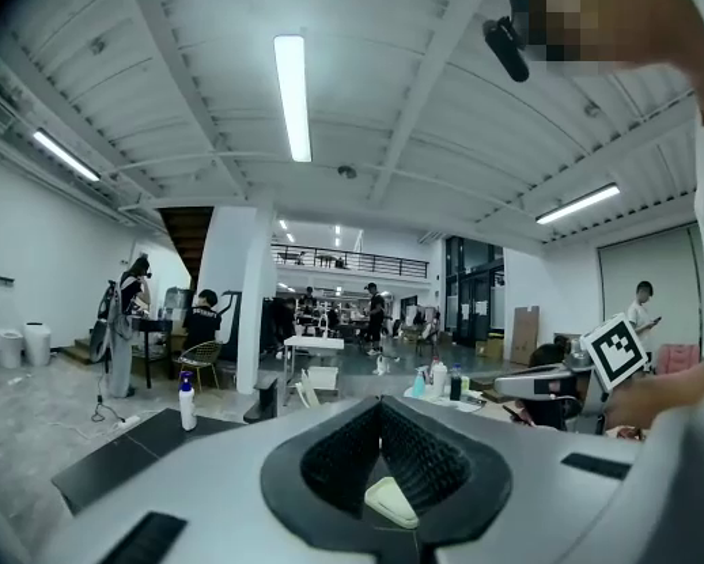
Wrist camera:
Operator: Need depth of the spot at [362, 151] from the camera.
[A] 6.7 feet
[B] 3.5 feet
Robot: A
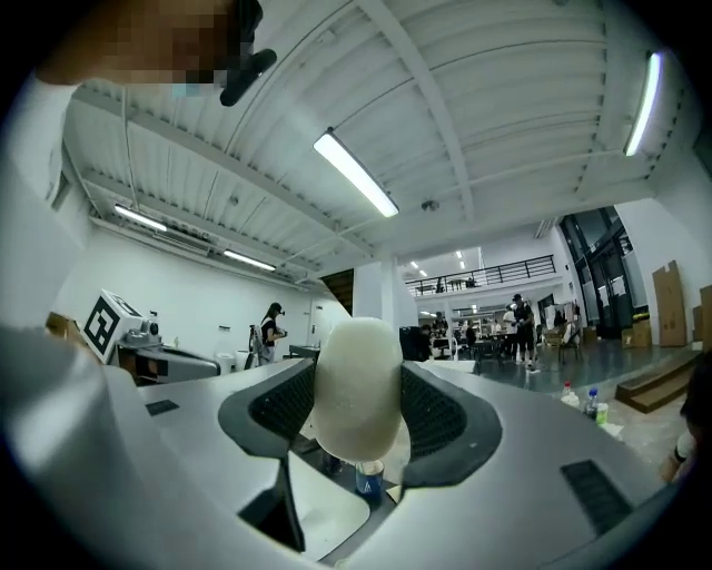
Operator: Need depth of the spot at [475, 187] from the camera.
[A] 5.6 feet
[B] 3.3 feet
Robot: A
